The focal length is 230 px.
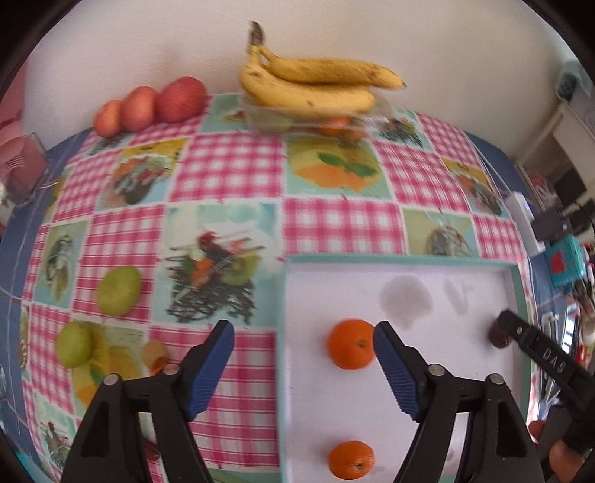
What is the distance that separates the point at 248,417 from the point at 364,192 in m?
0.239

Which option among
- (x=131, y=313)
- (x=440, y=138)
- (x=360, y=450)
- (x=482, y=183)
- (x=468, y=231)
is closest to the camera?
(x=360, y=450)

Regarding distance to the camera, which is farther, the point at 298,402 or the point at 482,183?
the point at 482,183

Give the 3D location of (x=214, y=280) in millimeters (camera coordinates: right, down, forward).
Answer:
(-75, 16, 187)

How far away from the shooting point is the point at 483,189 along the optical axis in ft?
0.893

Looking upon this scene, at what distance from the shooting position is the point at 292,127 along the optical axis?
9.53 inches

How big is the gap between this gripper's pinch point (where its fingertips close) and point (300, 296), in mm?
56

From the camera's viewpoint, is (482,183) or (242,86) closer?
(242,86)

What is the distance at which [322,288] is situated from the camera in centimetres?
19.1

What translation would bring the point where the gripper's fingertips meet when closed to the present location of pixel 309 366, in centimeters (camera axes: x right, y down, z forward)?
(0.7, 4.7, 3.5)

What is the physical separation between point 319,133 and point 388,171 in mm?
99

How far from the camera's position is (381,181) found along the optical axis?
0.238 metres

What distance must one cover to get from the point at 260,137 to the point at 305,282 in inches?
7.70

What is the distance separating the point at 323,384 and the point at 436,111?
0.505 metres

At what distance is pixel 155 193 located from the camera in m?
0.209

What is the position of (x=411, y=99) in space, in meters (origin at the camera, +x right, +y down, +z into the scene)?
(0.208, -0.308, 0.315)

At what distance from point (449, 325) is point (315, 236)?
0.162 meters

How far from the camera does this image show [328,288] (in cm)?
19.1

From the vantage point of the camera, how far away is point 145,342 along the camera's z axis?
15.9 cm

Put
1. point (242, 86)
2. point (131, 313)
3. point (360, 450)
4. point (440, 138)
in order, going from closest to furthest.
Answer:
point (360, 450), point (131, 313), point (242, 86), point (440, 138)

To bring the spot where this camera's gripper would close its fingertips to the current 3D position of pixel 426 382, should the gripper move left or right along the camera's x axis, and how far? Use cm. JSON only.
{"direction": "right", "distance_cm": 4.6}

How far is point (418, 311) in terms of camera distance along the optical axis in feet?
0.626

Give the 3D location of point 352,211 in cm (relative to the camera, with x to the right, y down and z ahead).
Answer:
(5.1, -4.9, 21.9)

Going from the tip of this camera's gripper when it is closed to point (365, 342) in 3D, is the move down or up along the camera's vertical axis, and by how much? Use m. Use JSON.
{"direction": "down", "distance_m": 0.021}

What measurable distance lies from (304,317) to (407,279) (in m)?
0.105

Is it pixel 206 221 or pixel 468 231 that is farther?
pixel 468 231

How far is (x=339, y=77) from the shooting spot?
0.687 feet
